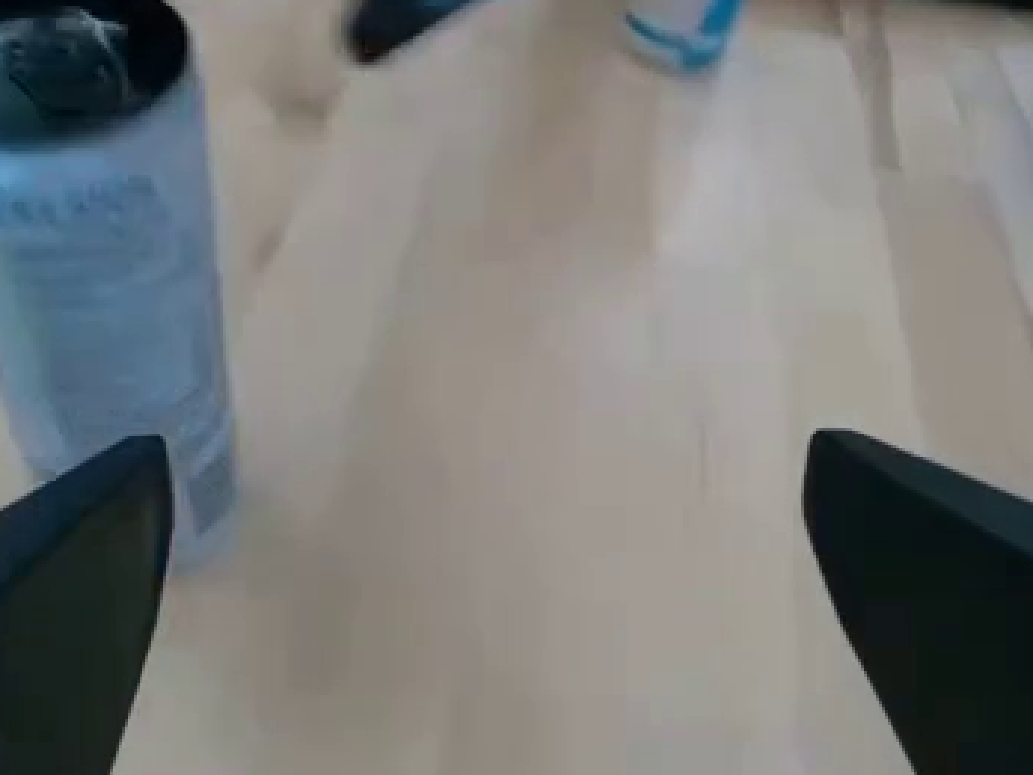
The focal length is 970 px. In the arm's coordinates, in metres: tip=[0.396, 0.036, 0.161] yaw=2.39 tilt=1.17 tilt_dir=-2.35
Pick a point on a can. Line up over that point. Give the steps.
Can: pixel (43, 72)
Spot straight below the gripper: below the image
Offset right in the image ≈ -0.074 m
Offset up in the image ≈ 0.095 m
Image right, in the arm's axes = (cos(yaw), sin(yaw)) = (cos(2.39), sin(2.39)) = (-0.731, 0.683)
Image up, in the arm's axes = (-sin(yaw), cos(yaw)) = (-0.683, -0.731)
Move = offset right × image right + offset up × image up = -0.074 × (-0.731, 0.683) + 0.095 × (-0.683, -0.731) = (-0.011, -0.120) m
Target = tip + move = (0.396, 0.036) + (-0.011, -0.120) = (0.385, -0.084) m
Length of the move = √((-0.011)² + (-0.120)²) = 0.121 m
Lined up before the move (within 0.02 m)? 0.121 ≥ 0.02, so no
